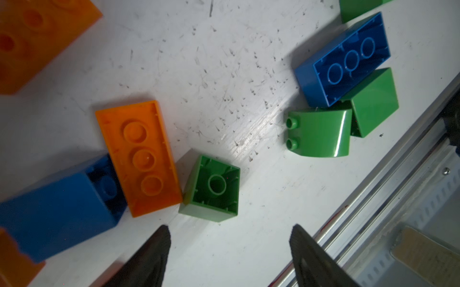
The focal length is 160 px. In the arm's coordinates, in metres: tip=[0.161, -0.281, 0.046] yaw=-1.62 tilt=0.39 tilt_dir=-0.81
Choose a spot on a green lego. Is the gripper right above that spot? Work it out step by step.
Green lego: pixel (211, 189)
Where the gripper would land: (221, 215)
Offset right in the image ≈ -0.006 m
Offset up in the image ≈ 0.019 m
Image right, in the arm's axes = (cos(yaw), sin(yaw)) = (cos(-1.62), sin(-1.62)) = (-0.049, -0.999)
Image up, in the arm's axes = (-sin(yaw), cos(yaw)) = (0.999, -0.049)
Move = offset right * image right + offset up * image up = -0.006 * (-0.049, -0.999) + 0.019 * (0.999, -0.049) = (0.019, 0.005) m
Goal = tip + move = (0.161, -0.281) + (0.019, 0.005) = (0.180, -0.276) m
Length of the move = sqrt(0.019^2 + 0.005^2) = 0.01965 m
Lined up (within 0.02 m)? 0.01965 < 0.02, so yes
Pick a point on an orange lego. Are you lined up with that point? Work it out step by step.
Orange lego: pixel (138, 159)
Where the gripper would land: (221, 215)
Offset right in the image ≈ -0.049 m
Offset up in the image ≈ 0.039 m
Image right, in the arm's axes = (cos(yaw), sin(yaw)) = (cos(-1.62), sin(-1.62)) = (-0.049, -0.999)
Image up, in the arm's axes = (-sin(yaw), cos(yaw)) = (0.999, -0.049)
Move = offset right * image right + offset up * image up = -0.049 * (-0.049, -0.999) + 0.039 * (0.999, -0.049) = (0.041, 0.047) m
Goal = tip + move = (0.161, -0.281) + (0.041, 0.047) = (0.202, -0.234) m
Length of the move = sqrt(0.041^2 + 0.047^2) = 0.062 m
Lined up (within 0.02 m)? 0.062 >= 0.02, so no
